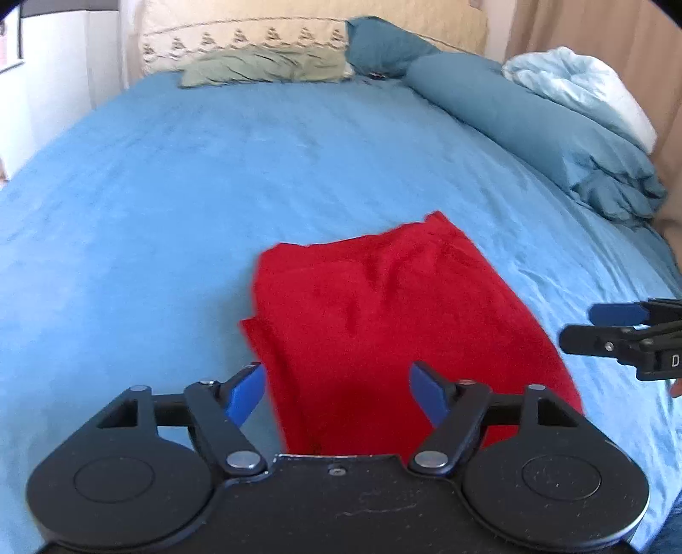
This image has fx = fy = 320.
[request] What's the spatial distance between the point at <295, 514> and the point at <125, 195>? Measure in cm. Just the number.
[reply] 46.5
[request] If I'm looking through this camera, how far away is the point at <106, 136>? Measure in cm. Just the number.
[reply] 52.5
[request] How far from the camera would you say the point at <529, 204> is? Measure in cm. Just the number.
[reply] 47.7
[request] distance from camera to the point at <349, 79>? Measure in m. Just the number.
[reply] 1.081
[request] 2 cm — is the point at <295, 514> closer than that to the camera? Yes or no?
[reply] no
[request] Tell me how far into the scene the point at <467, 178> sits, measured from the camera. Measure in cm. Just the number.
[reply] 50.5
